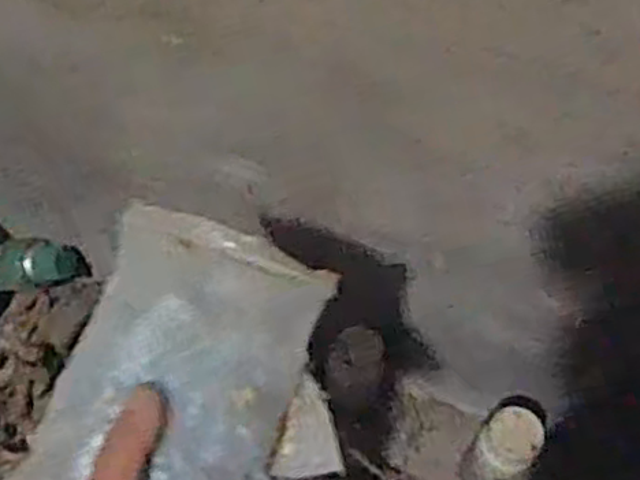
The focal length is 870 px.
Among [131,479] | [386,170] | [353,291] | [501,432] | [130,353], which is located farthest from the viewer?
[353,291]

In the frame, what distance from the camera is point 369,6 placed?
0.535 m

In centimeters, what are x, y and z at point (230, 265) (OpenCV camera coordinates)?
(-4.6, 1.3, 44.2)

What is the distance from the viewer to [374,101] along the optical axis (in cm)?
60.3

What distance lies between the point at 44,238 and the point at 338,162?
388 mm

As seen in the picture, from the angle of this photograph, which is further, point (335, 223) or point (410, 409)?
point (410, 409)

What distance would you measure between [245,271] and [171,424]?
0.298ft

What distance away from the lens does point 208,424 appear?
15.35 inches

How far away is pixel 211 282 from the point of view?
0.428 meters

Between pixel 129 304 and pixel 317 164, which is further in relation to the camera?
pixel 317 164

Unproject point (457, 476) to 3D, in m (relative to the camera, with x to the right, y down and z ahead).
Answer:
(0.142, 0.245, 0.897)

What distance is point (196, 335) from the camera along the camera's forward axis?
15.98 inches

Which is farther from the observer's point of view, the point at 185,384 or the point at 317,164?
the point at 317,164

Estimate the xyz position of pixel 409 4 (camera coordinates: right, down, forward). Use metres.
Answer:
(0.053, -0.140, 0.521)

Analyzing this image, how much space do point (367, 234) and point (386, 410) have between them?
10.79 inches

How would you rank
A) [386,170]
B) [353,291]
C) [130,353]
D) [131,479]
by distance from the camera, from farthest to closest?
[353,291], [386,170], [130,353], [131,479]

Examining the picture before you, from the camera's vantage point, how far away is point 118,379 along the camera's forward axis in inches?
15.63

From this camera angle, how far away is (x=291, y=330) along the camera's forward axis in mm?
430

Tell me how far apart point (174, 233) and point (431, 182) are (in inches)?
10.11

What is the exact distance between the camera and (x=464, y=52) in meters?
0.541

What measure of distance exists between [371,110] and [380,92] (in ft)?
0.062

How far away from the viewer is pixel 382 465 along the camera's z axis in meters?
0.891

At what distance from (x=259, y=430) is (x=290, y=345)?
1.80 inches
